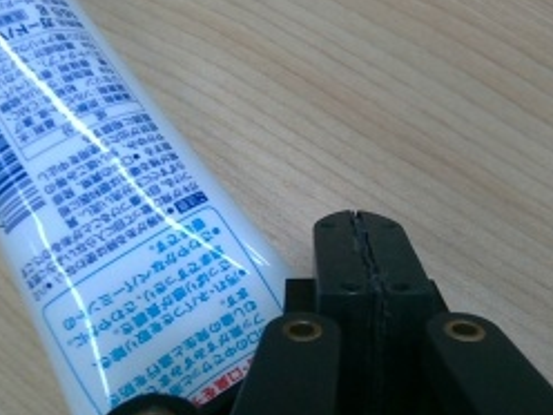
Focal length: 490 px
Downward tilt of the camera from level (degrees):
68°
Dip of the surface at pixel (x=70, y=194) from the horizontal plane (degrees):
13°
